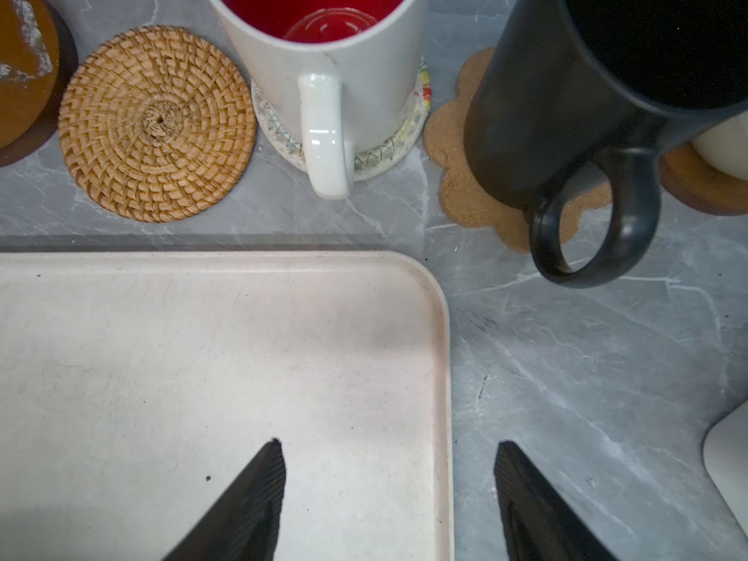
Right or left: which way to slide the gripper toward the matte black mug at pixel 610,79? right
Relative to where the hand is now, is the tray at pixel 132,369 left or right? left
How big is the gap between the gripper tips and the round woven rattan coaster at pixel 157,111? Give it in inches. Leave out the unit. 8.4
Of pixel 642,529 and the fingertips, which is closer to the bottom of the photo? pixel 642,529
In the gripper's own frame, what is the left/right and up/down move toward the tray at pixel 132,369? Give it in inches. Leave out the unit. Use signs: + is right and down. -5.6, 1.3
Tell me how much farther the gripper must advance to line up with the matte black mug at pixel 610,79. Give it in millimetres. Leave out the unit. 40
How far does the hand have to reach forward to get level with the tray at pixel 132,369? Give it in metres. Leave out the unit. 0.074
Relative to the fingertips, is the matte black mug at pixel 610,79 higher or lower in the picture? higher
